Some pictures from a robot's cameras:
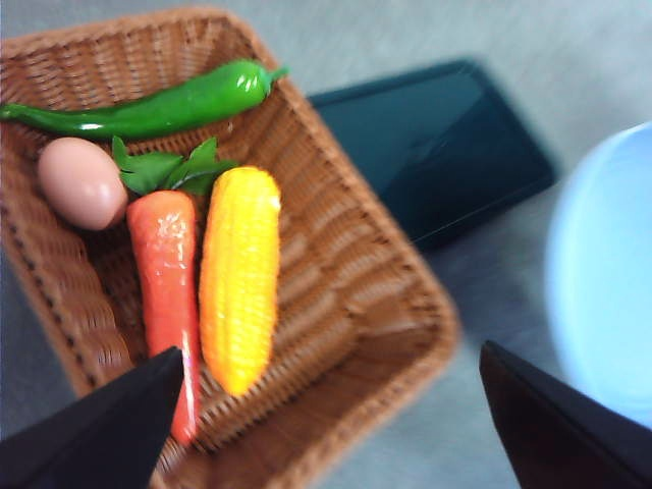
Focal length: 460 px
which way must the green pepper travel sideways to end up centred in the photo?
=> right
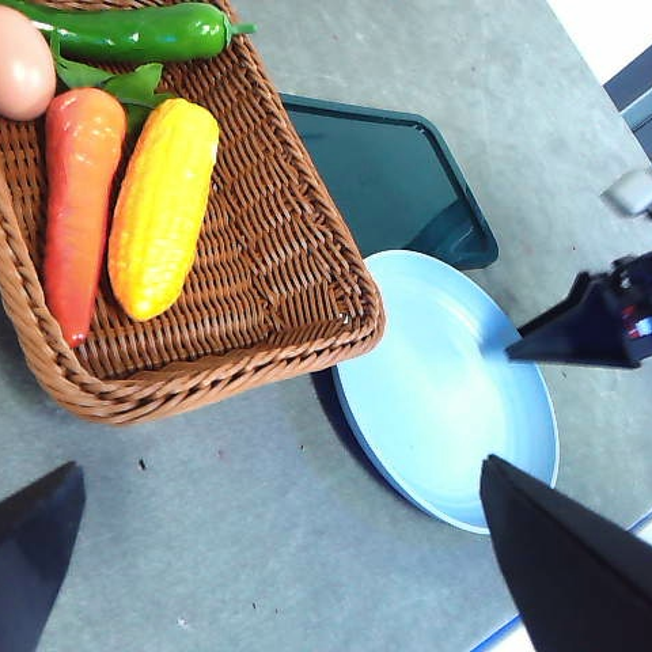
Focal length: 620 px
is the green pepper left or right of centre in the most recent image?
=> left
